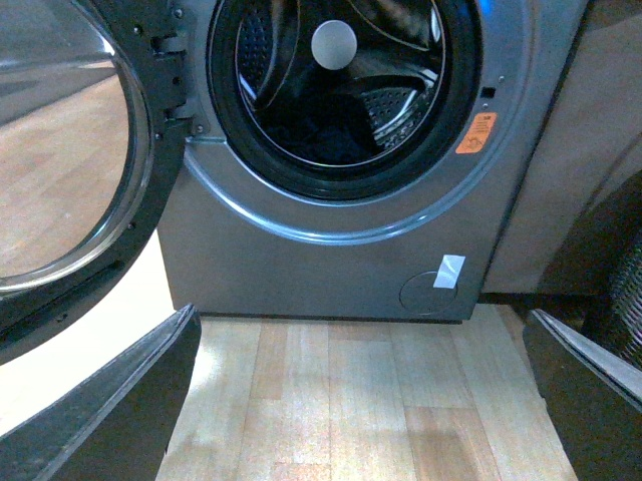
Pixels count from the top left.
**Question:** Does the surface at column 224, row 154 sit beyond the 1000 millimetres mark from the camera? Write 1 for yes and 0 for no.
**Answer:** 0

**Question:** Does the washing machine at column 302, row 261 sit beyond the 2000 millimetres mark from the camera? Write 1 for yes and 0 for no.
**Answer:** 0

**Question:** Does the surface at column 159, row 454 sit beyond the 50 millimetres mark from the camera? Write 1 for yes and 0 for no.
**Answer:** 1

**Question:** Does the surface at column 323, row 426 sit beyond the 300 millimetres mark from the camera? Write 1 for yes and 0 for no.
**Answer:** 1

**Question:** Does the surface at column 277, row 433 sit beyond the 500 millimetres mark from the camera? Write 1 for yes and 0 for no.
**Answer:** 1

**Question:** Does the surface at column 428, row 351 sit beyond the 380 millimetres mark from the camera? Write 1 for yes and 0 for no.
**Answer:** 1

